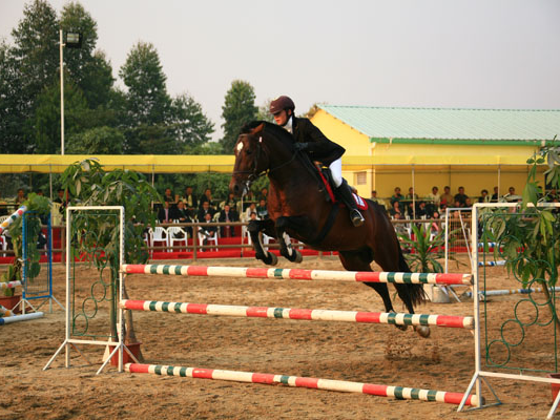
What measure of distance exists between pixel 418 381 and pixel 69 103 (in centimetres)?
4903

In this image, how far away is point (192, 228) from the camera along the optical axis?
59.5 feet

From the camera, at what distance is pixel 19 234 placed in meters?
9.82

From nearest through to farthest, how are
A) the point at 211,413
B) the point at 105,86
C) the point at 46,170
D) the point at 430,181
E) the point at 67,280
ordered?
1. the point at 211,413
2. the point at 67,280
3. the point at 46,170
4. the point at 430,181
5. the point at 105,86

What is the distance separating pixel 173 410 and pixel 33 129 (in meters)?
47.7

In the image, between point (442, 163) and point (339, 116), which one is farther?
point (339, 116)

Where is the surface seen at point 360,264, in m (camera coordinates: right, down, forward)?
(0.87, 0.58, 7.64)

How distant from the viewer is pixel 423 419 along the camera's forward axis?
15.1 feet

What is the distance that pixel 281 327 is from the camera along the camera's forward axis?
8.75 m

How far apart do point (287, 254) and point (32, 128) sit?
4655 cm

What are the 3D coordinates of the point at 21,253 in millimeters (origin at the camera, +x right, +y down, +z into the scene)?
(-3580, 604, 9848)

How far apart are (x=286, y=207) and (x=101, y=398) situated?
2.35 m

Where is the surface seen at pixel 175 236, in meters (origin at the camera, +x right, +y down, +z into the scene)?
(-2.79, 0.72, 19.00)

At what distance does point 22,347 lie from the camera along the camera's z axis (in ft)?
24.9

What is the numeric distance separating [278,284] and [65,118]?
127 feet

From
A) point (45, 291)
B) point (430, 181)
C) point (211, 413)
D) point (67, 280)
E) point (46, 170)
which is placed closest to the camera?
point (211, 413)

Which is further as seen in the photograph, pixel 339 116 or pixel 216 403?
pixel 339 116

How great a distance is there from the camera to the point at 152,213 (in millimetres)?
7048

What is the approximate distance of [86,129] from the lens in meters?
45.1

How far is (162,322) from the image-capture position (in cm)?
926

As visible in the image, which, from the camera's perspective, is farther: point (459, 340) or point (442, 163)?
point (442, 163)

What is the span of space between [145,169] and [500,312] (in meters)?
12.3

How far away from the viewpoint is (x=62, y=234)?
1586 cm
